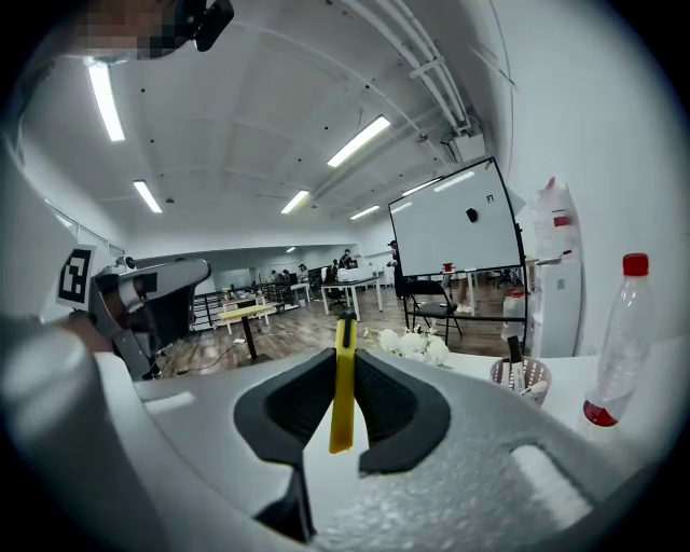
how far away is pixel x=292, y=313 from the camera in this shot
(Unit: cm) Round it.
457 cm
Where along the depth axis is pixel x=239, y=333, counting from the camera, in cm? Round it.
299 cm
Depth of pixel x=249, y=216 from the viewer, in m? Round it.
4.31 m
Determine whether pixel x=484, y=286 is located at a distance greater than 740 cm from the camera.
no
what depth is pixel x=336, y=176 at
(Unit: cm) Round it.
380 cm
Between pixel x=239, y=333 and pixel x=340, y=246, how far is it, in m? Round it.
4.42 m
